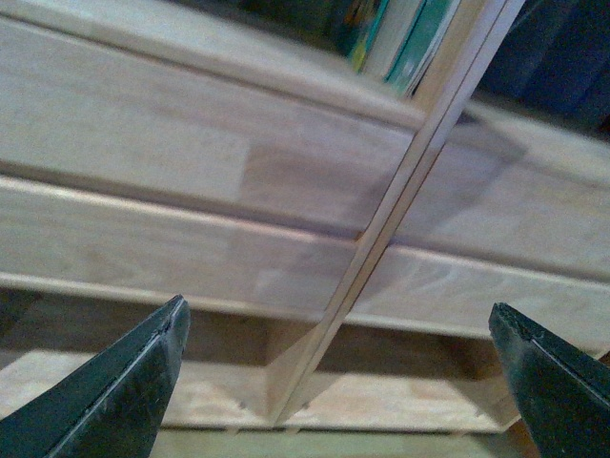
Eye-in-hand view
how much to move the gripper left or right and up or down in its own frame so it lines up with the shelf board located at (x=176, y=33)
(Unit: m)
left by 0.123 m, up by 0.056 m
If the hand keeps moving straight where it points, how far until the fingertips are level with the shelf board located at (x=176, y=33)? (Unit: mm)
305 mm
